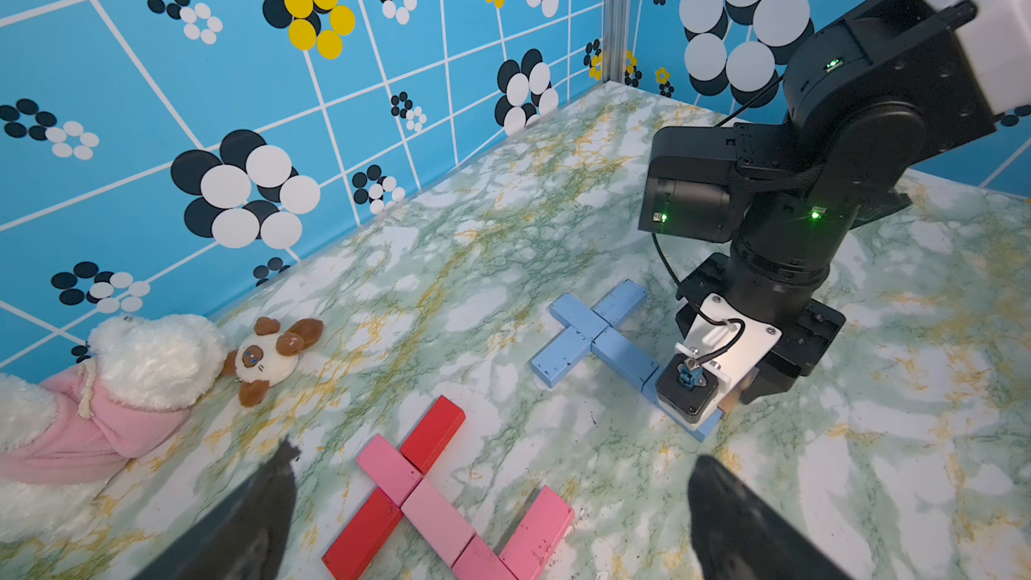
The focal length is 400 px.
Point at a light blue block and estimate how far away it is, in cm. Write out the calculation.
Pixel: (567, 350)
Edges: (539, 376), (583, 334)
Apparent size = √((583 - 539)² + (376 - 334)²) = 61 px
Physical size ≈ 6.4 cm
Depth = focal length · physical size / apparent size = 400 · 6.4 / 61 = 42.0 cm
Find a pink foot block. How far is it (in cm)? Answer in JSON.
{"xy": [526, 553], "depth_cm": 30.6}
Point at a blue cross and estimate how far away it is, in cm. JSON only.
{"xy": [591, 325], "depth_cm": 43.4}
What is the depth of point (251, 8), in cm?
46.8
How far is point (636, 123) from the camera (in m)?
0.732
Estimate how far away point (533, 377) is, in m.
0.419
